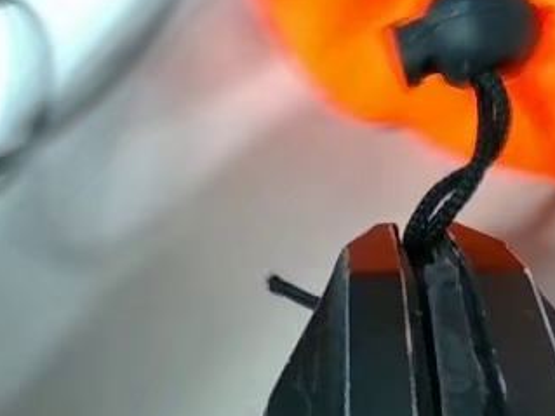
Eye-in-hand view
Let me know the depth of the spot at pixel 493,61. Give it in millimetres.
=> 87
Need depth of the spot at pixel 512,378 from the camera. Give it in millimetres.
=> 63
I want to know how far the spot at pixel 239,141 is from the camera. Give it in millimetres.
=> 179
What depth would a depth sensor at the camera report for the spot at pixel 435,241? Give it in millimetres.
=> 84
Guess how far the spot at pixel 425,298 is from the lens. Give it in millimetres.
=> 74
